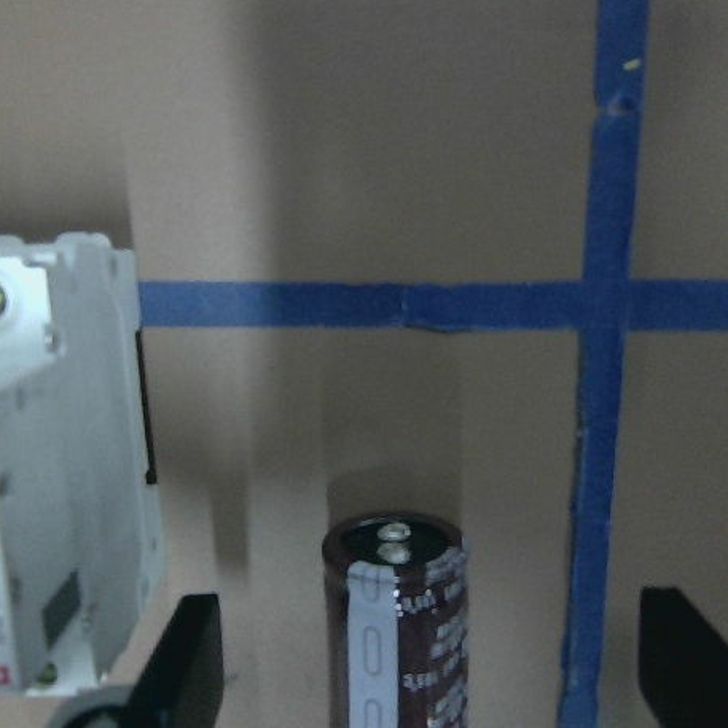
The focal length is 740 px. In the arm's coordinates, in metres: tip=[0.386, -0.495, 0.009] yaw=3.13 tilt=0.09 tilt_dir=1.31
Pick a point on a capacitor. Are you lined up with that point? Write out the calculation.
Capacitor: pixel (392, 564)
Where the gripper would land: (424, 612)
Error right in the picture ~ -0.007 m
Error up in the picture ~ 0.018 m
Picture right, in the arm's axes = (cos(yaw), sin(yaw)) = (cos(3.13), sin(3.13)) = (-1.000, 0.012)
Picture up, in the arm's axes = (-sin(yaw), cos(yaw)) = (-0.012, -1.000)
Move = error right * picture right + error up * picture up = -0.007 * (-1.000, 0.012) + 0.018 * (-0.012, -1.000) = (0.007, -0.018) m
New position = tip + move = (0.386, -0.495) + (0.007, -0.018) = (0.393, -0.513) m
Distance to move = sqrt(0.007**2 + (-0.018)**2) = 0.019 m
Lined up (within 0.02 m)? 0.019 < 0.02, so yes
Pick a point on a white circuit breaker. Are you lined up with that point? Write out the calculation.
White circuit breaker: pixel (10, 561)
Where the gripper would land: (424, 612)
Error right in the picture ~ -0.061 m
Error up in the picture ~ 0.038 m
Picture right, in the arm's axes = (cos(yaw), sin(yaw)) = (cos(3.13), sin(3.13)) = (-1.000, 0.012)
Picture up, in the arm's axes = (-sin(yaw), cos(yaw)) = (-0.012, -1.000)
Move = error right * picture right + error up * picture up = -0.061 * (-1.000, 0.012) + 0.038 * (-0.012, -1.000) = (0.061, -0.039) m
New position = tip + move = (0.386, -0.495) + (0.061, -0.039) = (0.447, -0.534) m
Distance to move = sqrt(0.061**2 + (-0.039)**2) = 0.072 m
Lined up (within 0.02 m)? 0.072 >= 0.02, so no
